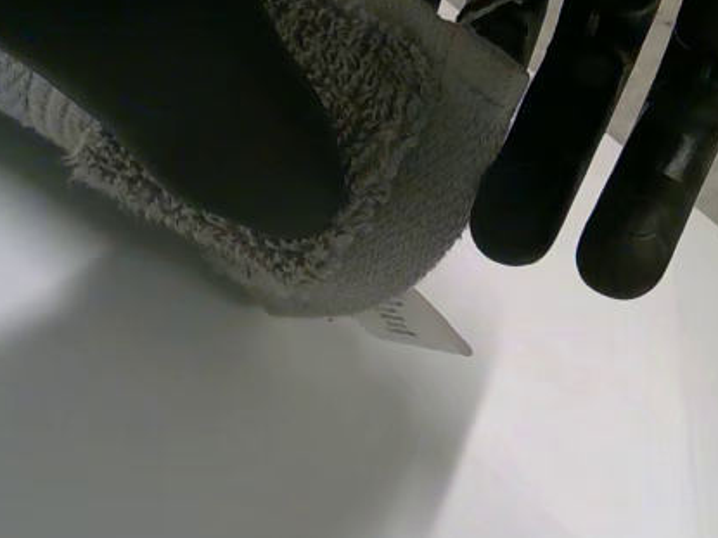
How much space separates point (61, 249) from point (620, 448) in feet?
0.637

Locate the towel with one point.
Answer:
[388,97]

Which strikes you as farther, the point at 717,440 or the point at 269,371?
the point at 717,440

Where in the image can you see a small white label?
[424,324]

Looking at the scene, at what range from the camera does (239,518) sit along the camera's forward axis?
0.463 feet

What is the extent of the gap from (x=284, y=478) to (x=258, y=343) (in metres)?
0.039

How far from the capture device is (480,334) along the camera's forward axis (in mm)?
241

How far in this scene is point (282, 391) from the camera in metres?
0.172

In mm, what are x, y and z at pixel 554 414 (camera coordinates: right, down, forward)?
(68, 51, 232)

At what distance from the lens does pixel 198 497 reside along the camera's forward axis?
0.139 metres

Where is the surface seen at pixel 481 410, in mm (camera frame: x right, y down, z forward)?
(39, 44, 211)

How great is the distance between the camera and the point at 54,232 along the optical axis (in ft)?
0.556

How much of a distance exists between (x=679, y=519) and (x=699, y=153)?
166 mm

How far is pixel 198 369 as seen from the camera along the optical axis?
0.163m

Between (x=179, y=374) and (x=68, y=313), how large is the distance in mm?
27

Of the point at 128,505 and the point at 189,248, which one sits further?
the point at 189,248

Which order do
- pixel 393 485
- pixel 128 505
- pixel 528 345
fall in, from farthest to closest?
pixel 528 345 > pixel 393 485 > pixel 128 505

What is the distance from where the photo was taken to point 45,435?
0.132 metres

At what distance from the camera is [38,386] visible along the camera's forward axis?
0.454 feet
